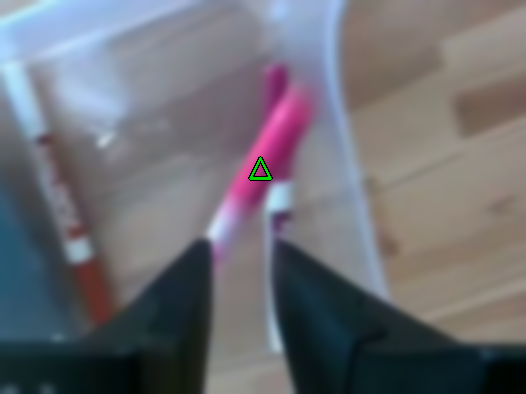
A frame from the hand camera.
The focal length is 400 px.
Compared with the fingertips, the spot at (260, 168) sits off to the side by 9 millimeters to the right.
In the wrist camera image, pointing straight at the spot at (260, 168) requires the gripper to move up.
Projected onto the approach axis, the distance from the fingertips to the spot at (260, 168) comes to 51 millimeters.
